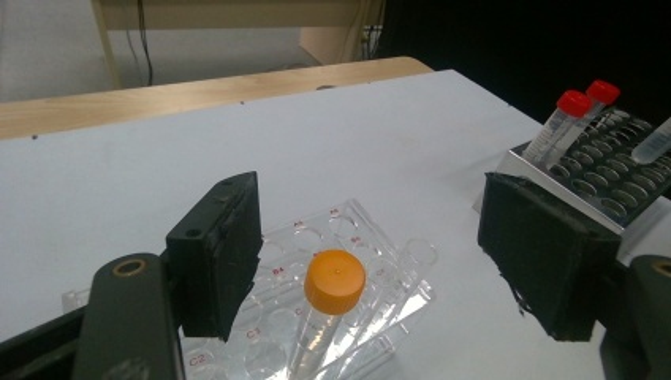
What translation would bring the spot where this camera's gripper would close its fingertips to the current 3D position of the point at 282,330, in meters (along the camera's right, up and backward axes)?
(-0.034, -0.061, -0.043)

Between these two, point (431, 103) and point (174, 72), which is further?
point (174, 72)

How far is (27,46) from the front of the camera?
1751 millimetres

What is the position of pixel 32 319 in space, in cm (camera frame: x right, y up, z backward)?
(-18.0, -7.7, -20.3)

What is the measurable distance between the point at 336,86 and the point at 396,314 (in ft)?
1.399

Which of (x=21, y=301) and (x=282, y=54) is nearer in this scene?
(x=21, y=301)

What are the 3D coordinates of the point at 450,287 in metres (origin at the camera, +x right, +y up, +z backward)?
(0.091, -0.077, -0.273)

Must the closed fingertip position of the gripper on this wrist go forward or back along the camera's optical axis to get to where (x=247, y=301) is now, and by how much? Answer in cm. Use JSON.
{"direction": "forward", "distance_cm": 5.1}

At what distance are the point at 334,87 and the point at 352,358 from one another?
1.202 ft

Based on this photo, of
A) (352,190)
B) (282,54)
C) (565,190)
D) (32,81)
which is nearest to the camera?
(565,190)

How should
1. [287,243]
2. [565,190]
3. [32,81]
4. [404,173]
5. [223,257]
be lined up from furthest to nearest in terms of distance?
[32,81] > [404,173] > [565,190] > [287,243] > [223,257]

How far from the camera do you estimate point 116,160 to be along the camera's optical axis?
1.011 ft

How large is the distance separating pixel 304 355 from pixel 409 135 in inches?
13.01

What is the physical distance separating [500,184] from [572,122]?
0.728ft

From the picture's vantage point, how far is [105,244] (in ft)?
0.808

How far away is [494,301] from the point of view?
270 mm

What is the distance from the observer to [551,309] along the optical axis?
76 mm

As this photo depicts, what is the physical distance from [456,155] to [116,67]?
151.9 centimetres

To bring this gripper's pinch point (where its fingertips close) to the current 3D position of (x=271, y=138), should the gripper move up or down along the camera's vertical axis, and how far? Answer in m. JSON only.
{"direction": "up", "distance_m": 0.058}

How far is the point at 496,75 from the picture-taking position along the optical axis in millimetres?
1078

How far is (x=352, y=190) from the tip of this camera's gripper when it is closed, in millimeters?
224

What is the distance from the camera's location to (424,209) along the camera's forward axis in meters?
0.334

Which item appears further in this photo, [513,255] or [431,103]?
[431,103]

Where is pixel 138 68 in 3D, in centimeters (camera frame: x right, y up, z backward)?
(-89.1, 54.9, -154.5)

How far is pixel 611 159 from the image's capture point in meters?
0.315

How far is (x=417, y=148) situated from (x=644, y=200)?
21.2 centimetres

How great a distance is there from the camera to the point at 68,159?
11.75 inches
